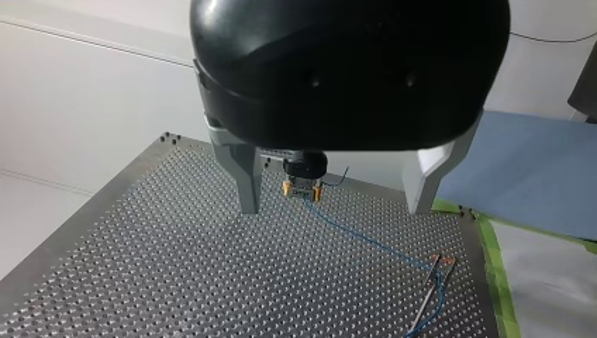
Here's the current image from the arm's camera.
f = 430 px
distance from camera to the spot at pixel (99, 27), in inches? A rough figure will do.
61 in

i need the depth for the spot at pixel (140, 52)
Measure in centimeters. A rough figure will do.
150 cm

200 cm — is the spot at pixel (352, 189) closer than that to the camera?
yes

